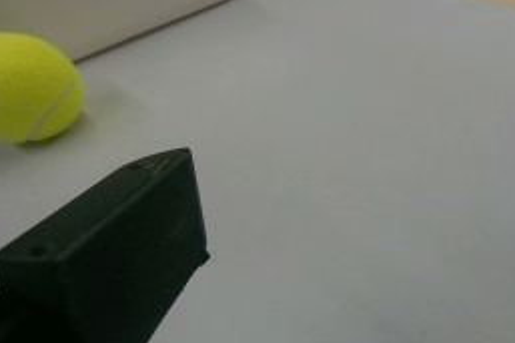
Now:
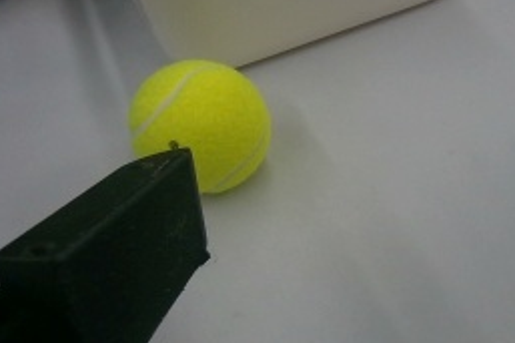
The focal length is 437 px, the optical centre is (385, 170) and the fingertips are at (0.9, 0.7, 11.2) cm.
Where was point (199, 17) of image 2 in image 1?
[5, 19]
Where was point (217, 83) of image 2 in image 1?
[18, 40]
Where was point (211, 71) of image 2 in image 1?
[12, 33]
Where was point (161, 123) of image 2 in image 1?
out of view
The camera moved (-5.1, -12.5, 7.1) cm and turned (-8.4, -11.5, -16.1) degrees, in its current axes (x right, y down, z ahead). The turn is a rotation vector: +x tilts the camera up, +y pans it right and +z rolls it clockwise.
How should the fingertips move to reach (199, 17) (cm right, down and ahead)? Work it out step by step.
Match in image 1: (5, 19)
Lens distortion: small
With the camera's turn undone = (5, 19) rotated by (8.4, 11.5, 16.1) degrees = (174, -116)
Parallax in y = -116 - 17 = -133 px
Pixels from centre = -116 - 170 = -286 px
Depth = (focal length × move down - pixels from centre × move ahead) / parallax = (437 × (-12.5) - (-286) × 7.1) / (-133) = (-5462.5 - (-2030.6)) / (-133) = -3431.9 / (-133) = 25.8 cm
Right of the camera = (x - centre x) × depth / focal length = (199 - 385) × 25.8 / 437 = -11.0 cm
Down from the camera = (y - centre y) × depth / focal length = (17 - 170) × 25.8 / 437 = -9.0 cm
From the fingertips = (right, down, depth) - fingertips = (-11.0, -9.0, 25.8) - (0.9, 0.7, 11.2) = (-11.9, -9.7, 14.6) cm
Between the fingers? no
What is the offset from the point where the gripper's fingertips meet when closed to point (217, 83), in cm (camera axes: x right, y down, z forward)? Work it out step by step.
Match in image 1: (18, 40)
Lens distortion: small
With the camera's turn undone = (18, 40) rotated by (8.4, 11.5, 16.1) degrees = (181, -93)
Parallax in y = -93 - 83 = -176 px
Pixels from centre = -93 - 170 = -263 px
Depth = (focal length × move down - pixels from centre × move ahead) / parallax = (437 × (-12.5) - (-263) × 7.1) / (-176) = (-5462.5 - (-1867.3)) / (-176) = -3595.2 / (-176) = 20.4 cm
Right of the camera = (x - centre x) × depth / focal length = (217 - 385) × 20.4 / 437 = -7.8 cm
Down from the camera = (y - centre y) × depth / focal length = (83 - 170) × 20.4 / 437 = -4.1 cm
From the fingertips = (right, down, depth) - fingertips = (-7.8, -4.1, 20.4) - (0.9, 0.7, 11.2) = (-8.7, -4.8, 9.2) cm
Between the fingers? no
